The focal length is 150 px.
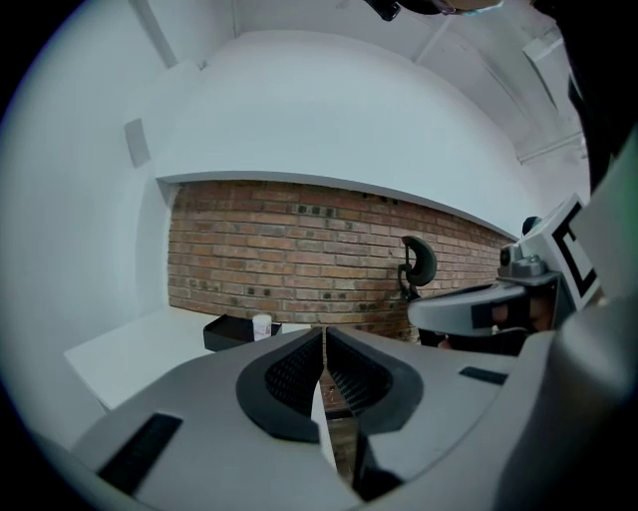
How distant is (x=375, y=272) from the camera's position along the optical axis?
2.486ft

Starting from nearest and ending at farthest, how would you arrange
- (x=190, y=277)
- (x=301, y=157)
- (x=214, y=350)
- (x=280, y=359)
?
(x=280, y=359) → (x=214, y=350) → (x=301, y=157) → (x=190, y=277)

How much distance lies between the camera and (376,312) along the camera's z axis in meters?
0.756

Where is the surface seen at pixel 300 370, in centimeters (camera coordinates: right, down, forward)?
(-1.2, 6.8, 7.4)

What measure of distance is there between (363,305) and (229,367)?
2.555ft

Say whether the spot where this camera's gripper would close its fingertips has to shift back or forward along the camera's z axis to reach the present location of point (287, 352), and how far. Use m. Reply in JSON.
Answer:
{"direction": "back", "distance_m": 0.043}

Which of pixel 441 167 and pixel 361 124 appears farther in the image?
pixel 441 167

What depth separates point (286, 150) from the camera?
21.77 inches

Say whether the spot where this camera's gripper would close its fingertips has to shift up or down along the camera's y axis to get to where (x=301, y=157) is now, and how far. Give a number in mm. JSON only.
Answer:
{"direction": "up", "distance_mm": 453}

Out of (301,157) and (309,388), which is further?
(301,157)

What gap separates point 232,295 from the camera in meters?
0.658

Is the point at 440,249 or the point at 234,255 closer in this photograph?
the point at 234,255

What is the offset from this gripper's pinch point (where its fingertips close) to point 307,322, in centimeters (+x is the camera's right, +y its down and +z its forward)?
(-7.2, 29.2, 59.5)

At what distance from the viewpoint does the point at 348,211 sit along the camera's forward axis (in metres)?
0.743

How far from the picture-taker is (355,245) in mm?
746

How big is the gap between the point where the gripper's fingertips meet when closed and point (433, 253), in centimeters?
45.8

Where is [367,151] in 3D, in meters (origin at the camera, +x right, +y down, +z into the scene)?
(0.216, -0.470, 0.601)

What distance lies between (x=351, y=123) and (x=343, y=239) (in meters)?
0.580

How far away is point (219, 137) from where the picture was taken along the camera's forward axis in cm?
50.6

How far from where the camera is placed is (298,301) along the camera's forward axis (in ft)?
2.303

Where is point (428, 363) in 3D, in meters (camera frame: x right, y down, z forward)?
(0.046, 0.047, 0.047)

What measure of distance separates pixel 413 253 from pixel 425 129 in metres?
0.776

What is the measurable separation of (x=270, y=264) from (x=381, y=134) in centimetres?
85.0

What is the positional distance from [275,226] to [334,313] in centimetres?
52.0

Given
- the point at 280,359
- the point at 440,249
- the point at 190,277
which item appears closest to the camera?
the point at 280,359

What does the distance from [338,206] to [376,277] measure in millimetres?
420

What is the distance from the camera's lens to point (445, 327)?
0.081 meters
